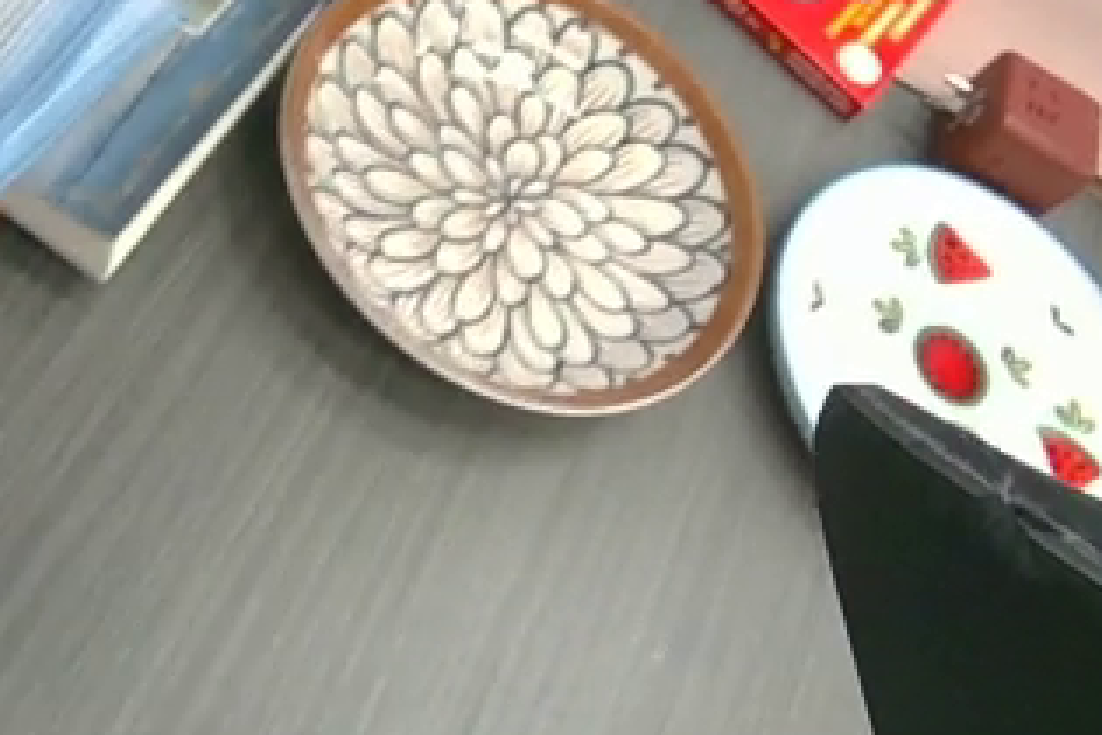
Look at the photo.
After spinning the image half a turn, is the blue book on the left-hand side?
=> no
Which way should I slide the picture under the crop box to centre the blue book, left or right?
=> right
